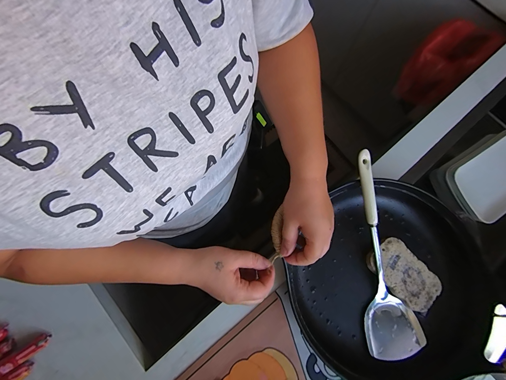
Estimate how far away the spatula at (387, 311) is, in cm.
42.4
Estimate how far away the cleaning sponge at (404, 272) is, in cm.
44.7
